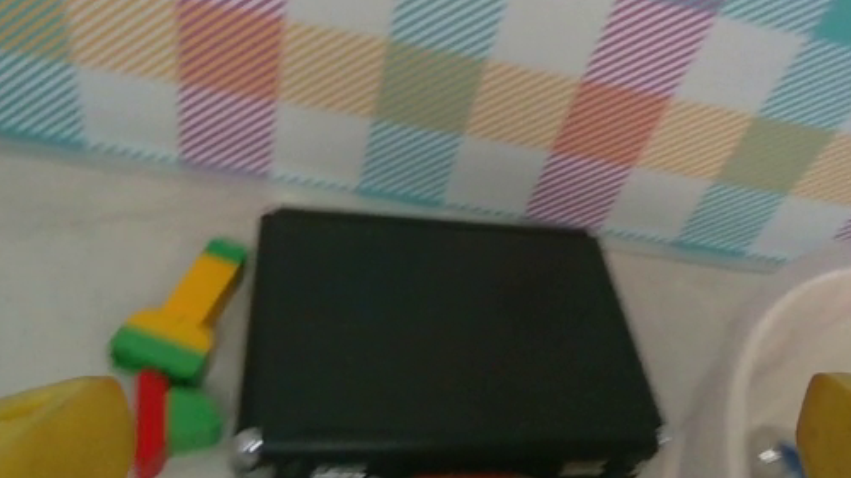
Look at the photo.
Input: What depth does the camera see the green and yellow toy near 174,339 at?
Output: Around 46.6 centimeters.
